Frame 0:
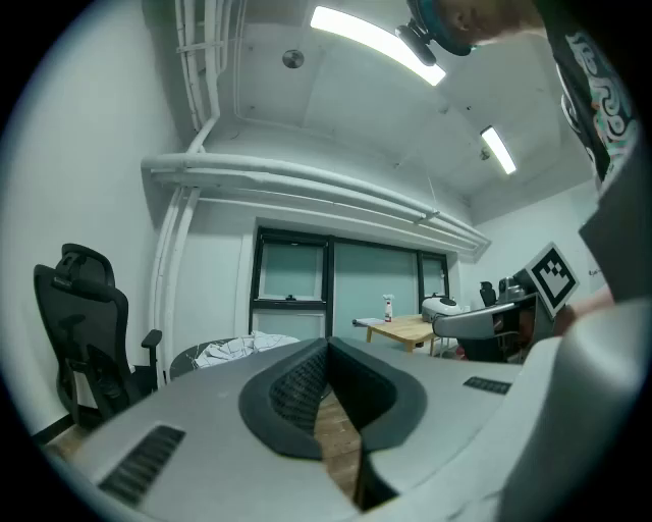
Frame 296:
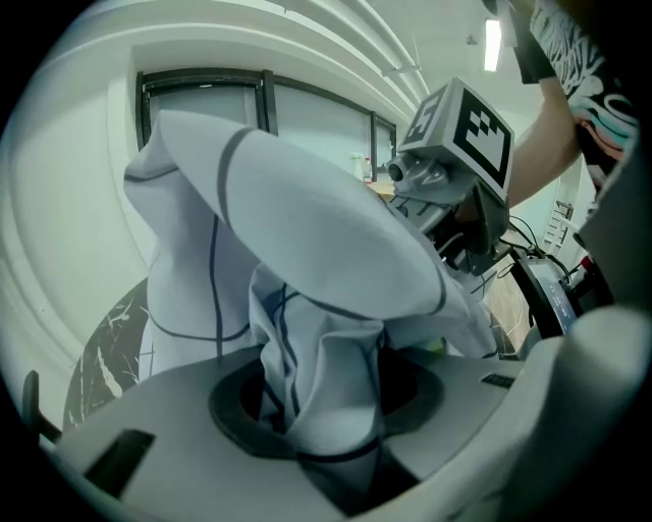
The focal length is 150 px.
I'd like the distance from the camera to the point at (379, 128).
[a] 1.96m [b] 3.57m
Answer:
[a] 1.96m
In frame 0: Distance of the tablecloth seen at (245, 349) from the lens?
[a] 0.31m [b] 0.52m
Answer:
[b] 0.52m
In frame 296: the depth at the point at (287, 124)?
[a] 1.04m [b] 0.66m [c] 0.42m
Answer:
[a] 1.04m
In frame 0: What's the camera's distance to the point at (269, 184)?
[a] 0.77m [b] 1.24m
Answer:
[b] 1.24m
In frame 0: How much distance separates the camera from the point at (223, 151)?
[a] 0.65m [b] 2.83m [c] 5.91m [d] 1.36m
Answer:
[d] 1.36m
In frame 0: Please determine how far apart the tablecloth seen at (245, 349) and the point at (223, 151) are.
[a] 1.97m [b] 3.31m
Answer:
[a] 1.97m
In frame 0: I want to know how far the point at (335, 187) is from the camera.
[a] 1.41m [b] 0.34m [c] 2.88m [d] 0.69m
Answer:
[a] 1.41m
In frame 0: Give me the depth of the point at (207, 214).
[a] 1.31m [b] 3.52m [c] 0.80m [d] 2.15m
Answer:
[a] 1.31m
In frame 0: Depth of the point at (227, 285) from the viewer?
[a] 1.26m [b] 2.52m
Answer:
[a] 1.26m
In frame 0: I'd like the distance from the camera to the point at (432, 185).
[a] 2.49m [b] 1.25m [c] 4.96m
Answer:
[a] 2.49m
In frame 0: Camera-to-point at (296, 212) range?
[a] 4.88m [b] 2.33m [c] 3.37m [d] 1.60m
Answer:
[d] 1.60m
